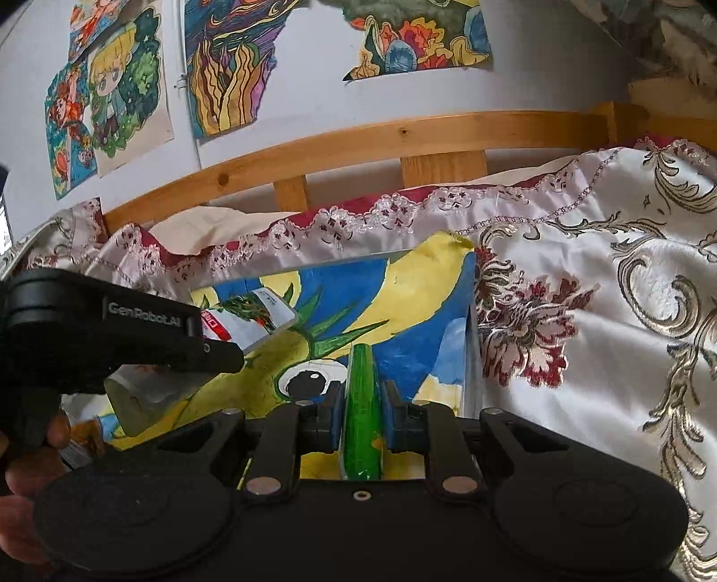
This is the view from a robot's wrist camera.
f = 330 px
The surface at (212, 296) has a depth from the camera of 0.403m.
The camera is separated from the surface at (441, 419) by 0.087m.
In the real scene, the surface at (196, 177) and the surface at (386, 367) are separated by 0.468m, point to point.
